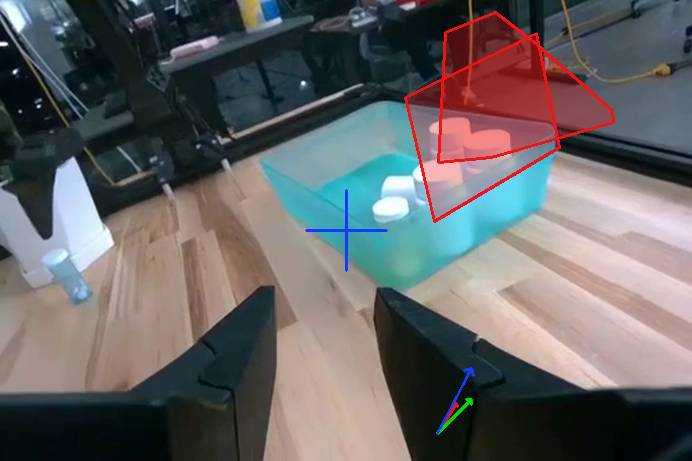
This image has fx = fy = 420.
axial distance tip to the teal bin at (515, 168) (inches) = 8.8
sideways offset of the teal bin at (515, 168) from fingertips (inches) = 6.4 right
